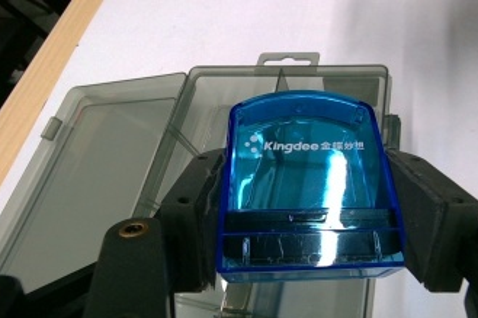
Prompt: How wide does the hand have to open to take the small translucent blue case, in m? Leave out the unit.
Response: 0.050

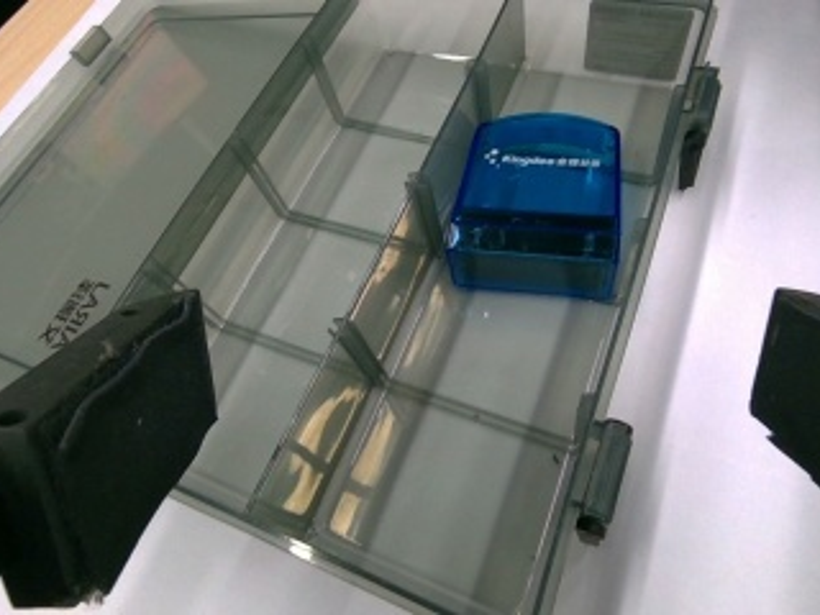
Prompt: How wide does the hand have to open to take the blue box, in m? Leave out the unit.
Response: 0.048

